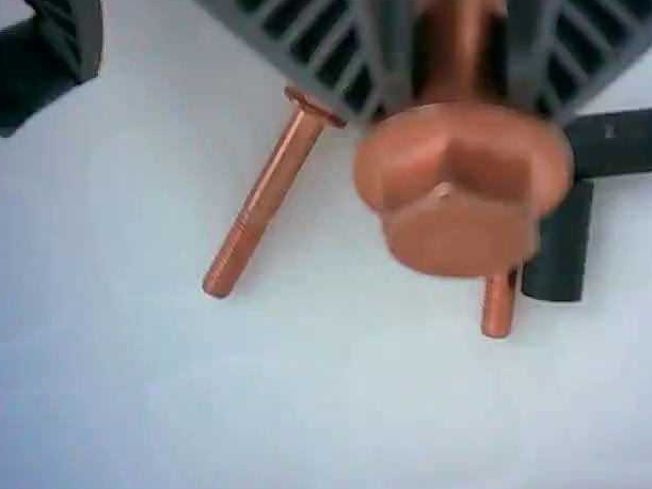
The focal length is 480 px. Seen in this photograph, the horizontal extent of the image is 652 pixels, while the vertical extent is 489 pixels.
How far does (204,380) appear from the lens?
283 millimetres

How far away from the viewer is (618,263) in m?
0.325

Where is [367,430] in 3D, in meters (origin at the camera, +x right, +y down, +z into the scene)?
(0.025, 0.112, 0.296)

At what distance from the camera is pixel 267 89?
11.60 inches

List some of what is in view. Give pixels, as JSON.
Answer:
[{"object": "copper bolt", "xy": [460, 187]}]

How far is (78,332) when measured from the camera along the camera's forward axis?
27.5 cm

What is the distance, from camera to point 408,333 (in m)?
0.302

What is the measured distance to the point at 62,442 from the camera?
27.1cm

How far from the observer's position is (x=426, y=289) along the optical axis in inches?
12.00

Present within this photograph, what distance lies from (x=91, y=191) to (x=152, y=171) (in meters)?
0.036

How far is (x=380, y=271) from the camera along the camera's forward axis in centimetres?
30.1

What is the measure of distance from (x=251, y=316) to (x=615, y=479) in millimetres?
259

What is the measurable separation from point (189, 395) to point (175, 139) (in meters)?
0.150

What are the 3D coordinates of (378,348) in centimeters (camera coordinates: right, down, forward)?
(3.2, 6.4, 29.9)

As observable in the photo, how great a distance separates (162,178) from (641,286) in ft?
1.036
